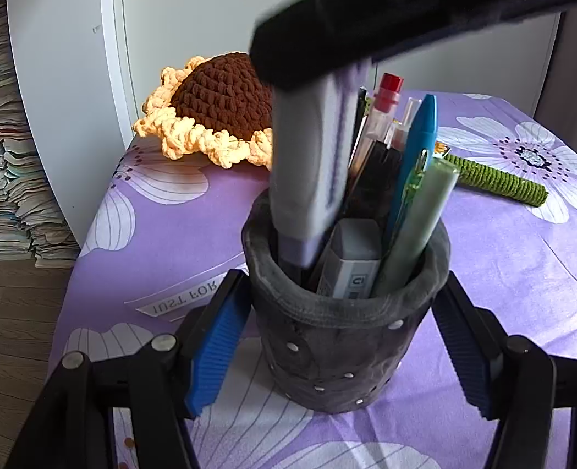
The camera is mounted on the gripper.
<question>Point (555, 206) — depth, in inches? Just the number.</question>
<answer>10.4</answer>
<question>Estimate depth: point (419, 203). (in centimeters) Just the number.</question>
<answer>9.7</answer>
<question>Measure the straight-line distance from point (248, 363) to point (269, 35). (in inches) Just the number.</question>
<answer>6.4</answer>
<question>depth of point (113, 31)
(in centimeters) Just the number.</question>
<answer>49.8</answer>
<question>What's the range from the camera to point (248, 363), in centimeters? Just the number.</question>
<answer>17.6</answer>
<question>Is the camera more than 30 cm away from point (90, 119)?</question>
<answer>yes</answer>
